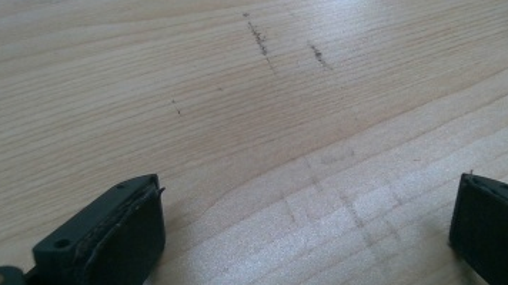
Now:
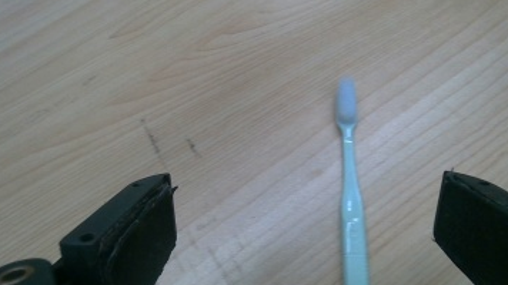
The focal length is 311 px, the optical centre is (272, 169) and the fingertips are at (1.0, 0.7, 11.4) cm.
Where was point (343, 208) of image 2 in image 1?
out of view
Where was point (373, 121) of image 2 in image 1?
out of view
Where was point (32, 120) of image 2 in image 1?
out of view
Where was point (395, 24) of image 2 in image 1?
out of view
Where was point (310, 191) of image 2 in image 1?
[507, 140]
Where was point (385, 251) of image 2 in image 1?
out of view
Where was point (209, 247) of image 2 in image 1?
[342, 192]
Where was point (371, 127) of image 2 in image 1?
out of view
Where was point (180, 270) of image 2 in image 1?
[290, 219]
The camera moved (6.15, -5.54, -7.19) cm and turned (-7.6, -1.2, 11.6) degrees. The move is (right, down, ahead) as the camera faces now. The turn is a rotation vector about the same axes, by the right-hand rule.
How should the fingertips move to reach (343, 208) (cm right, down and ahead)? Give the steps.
Match in image 1: out of view, so can't triangulate
Depth by eye ≈ 17.0 cm
Right of the camera = (x - centre x) · depth / focal length = (343 - 272) · 17.0 / 311 = 3.9 cm
Down from the camera = (y - centre y) · depth / focal length = (208 - 169) · 17.0 / 311 = 2.1 cm
From the fingertips = (right, down, depth) - fingertips = (3.9, 2.1, 17.0) - (1.0, 0.7, 11.4) = (2.9, 1.4, 5.6) cm
Would closing now pinch that exact spot? no
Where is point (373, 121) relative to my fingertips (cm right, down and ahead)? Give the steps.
Match in image 1: out of view, so can't triangulate
Depth by eye ≈ 18.9 cm
Right of the camera = (x - centre x) · depth / focal length = (373 - 272) · 18.9 / 311 = 6.1 cm
Down from the camera = (y - centre y) · depth / focal length = (121 - 169) · 18.9 / 311 = -2.9 cm
From the fingertips = (right, down, depth) - fingertips = (6.1, -2.9, 18.9) - (1.0, 0.7, 11.4) = (5.1, -3.6, 7.5) cm
Would closing now pinch that exact spot? no
